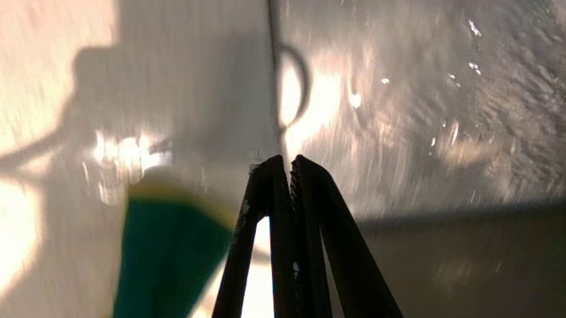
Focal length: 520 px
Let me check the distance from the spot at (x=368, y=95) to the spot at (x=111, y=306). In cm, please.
29.0 cm
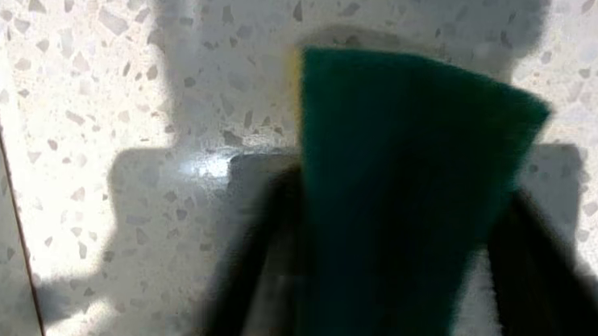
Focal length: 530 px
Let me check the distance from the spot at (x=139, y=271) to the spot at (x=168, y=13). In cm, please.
6.5 cm
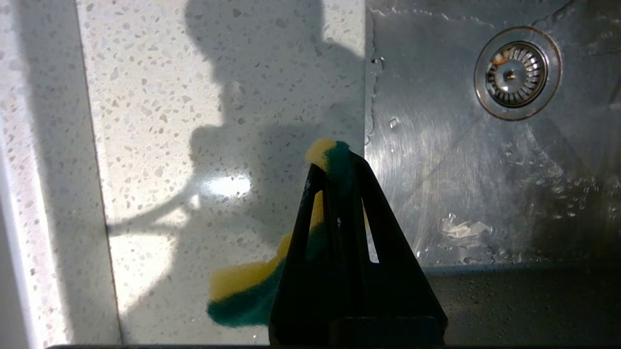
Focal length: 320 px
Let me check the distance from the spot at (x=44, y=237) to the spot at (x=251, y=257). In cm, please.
10.4 cm
